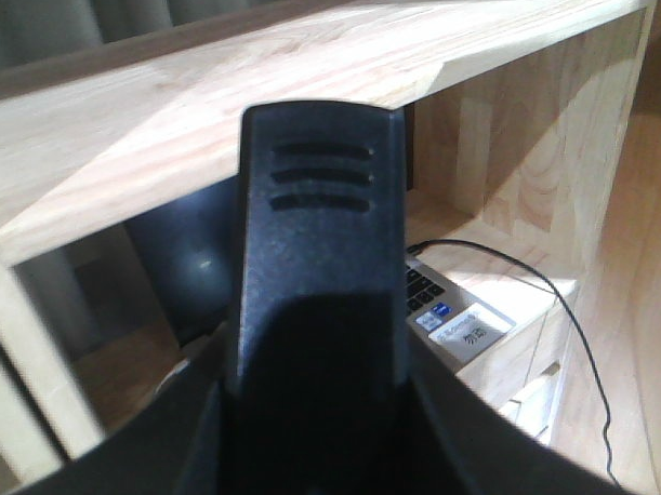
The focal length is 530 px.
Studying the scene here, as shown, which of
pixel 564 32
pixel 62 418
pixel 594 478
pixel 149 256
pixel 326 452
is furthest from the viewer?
pixel 149 256

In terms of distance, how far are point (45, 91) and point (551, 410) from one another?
80.0 cm

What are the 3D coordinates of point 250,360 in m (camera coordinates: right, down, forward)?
(-0.014, 0.019, 0.093)

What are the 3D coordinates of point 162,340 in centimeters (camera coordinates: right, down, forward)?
(-19.8, 11.0, 63.2)

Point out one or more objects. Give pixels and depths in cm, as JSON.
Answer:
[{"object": "stapler", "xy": [317, 235], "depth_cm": 9.4}]

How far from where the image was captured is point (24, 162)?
0.284 metres

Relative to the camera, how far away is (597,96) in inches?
21.72

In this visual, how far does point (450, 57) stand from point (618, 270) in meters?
0.432

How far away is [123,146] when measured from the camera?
291 millimetres

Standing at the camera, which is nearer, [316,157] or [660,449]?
[316,157]

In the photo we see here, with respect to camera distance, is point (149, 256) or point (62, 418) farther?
point (149, 256)

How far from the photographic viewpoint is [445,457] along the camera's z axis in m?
0.082

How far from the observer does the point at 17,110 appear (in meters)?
0.353

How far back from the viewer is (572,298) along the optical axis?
679mm

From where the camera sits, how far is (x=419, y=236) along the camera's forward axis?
0.759 m

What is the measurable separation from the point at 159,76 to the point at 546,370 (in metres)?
0.648

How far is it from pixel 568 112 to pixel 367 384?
0.579 m

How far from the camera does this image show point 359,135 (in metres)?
0.097
